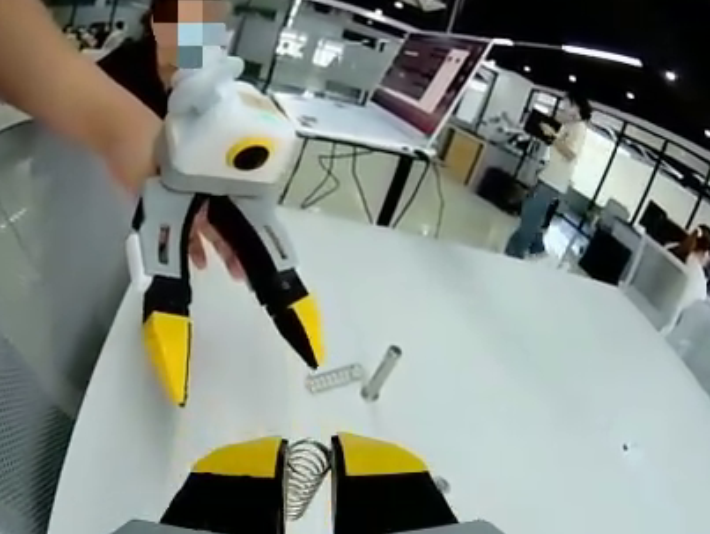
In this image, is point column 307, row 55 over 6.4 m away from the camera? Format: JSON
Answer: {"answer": false}
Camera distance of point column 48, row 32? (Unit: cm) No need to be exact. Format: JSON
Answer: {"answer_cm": 16}
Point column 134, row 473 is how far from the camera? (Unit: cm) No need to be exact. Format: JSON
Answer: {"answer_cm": 18}
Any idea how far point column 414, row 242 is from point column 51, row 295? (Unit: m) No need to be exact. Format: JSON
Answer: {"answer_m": 0.56}
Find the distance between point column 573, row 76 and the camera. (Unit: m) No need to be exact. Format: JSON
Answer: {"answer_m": 4.36}
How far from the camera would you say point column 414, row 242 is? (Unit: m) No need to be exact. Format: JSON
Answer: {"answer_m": 0.66}
